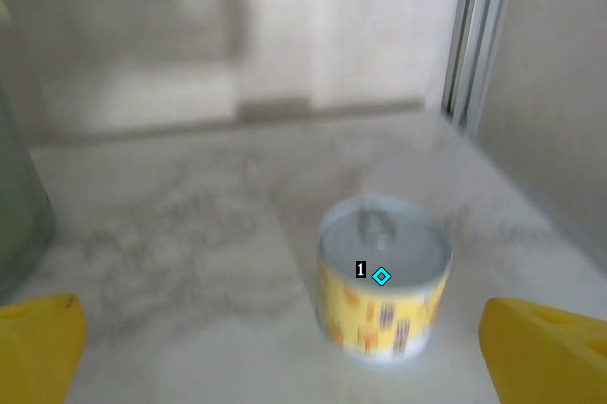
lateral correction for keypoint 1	Right.
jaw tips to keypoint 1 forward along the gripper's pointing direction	9.7 centimeters.
